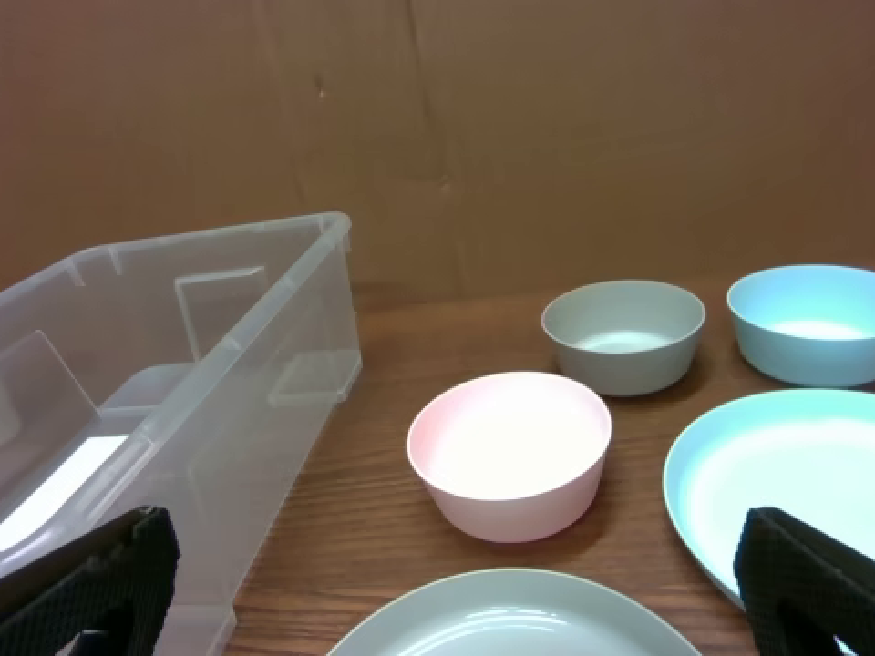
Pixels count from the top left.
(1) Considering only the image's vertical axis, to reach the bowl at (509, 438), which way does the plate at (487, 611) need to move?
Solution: Up.
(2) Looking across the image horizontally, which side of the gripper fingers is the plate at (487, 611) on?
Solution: Right.
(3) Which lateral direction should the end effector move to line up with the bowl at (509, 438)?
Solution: Right.
